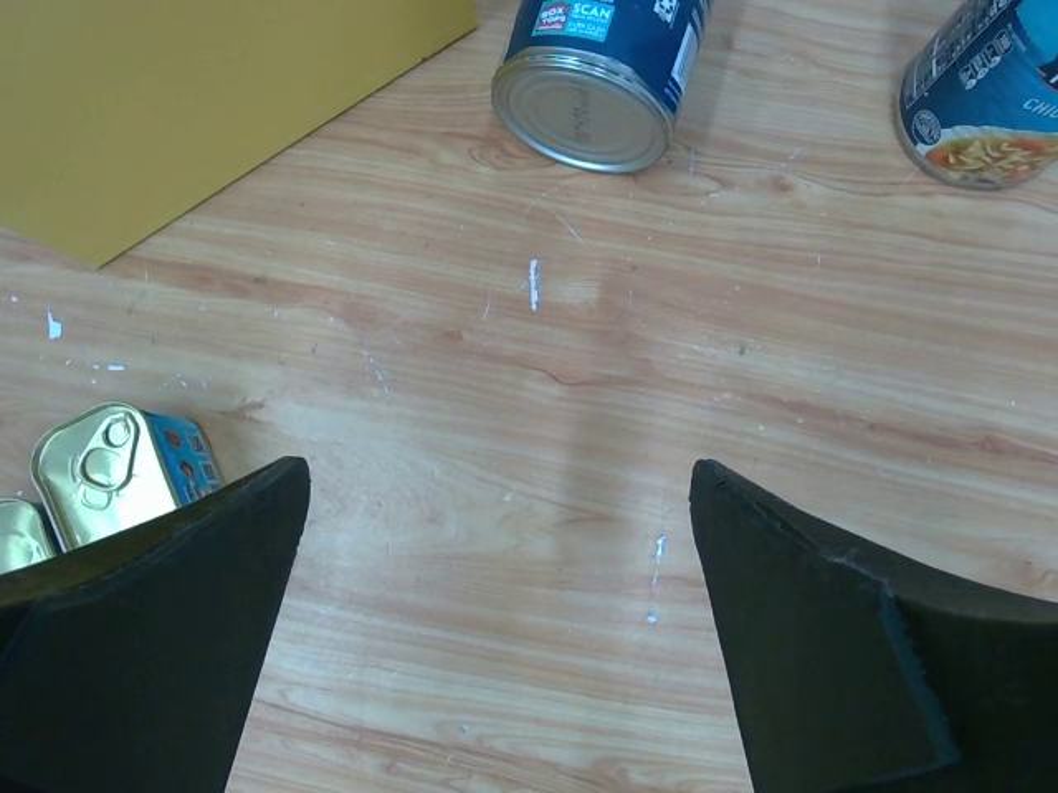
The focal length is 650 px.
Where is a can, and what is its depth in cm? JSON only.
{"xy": [592, 75], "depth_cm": 25.2}
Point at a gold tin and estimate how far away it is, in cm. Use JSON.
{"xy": [104, 478], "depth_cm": 27.3}
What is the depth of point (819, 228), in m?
0.320
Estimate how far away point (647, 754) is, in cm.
29.3
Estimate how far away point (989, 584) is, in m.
0.295
